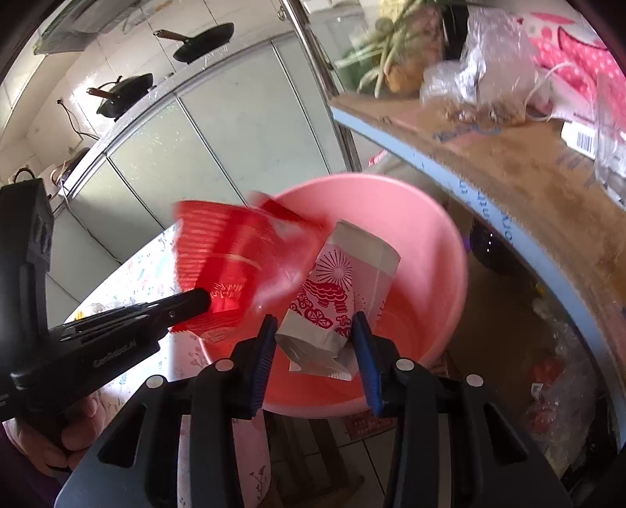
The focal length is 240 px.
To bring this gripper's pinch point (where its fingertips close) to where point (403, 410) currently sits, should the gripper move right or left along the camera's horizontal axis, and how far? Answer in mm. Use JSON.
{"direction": "right", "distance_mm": 25}

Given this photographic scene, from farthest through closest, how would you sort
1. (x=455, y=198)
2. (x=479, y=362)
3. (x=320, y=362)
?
(x=479, y=362), (x=455, y=198), (x=320, y=362)

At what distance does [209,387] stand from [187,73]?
0.94 m

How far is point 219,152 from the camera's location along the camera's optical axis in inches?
32.51

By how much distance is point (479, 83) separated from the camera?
0.13 meters

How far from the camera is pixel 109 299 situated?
0.30 m

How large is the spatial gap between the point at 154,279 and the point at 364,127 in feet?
1.21

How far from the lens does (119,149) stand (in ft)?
2.15

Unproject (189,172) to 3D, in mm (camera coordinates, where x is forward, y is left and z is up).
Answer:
(839, 502, 350)

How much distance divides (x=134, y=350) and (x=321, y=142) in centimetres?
99.0

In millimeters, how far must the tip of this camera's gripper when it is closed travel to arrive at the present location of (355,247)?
49

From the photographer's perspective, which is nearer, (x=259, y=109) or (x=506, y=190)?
(x=506, y=190)

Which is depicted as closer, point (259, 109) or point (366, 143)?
point (259, 109)

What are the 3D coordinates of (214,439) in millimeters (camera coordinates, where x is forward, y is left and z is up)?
(45, 25, -46)

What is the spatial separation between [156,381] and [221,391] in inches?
1.01

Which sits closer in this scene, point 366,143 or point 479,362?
point 479,362

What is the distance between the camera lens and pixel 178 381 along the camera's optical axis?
69 millimetres

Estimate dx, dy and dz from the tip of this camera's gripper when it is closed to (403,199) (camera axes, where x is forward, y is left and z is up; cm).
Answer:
(7.6, -8.0, 9.1)

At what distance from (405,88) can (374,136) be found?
92 mm

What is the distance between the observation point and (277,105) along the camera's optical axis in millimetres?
763

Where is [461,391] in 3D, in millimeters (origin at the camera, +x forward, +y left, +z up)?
(61, -49, -45)

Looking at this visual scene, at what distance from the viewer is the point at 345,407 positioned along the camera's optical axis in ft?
0.35

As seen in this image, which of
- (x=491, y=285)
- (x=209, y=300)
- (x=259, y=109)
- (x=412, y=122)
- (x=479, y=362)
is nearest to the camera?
(x=209, y=300)

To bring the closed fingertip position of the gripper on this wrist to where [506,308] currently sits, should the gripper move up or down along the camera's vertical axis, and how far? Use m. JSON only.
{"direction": "down", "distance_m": 0.068}

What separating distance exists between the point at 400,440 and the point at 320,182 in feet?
0.77

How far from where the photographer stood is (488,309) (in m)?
0.40

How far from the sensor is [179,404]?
2.42 inches
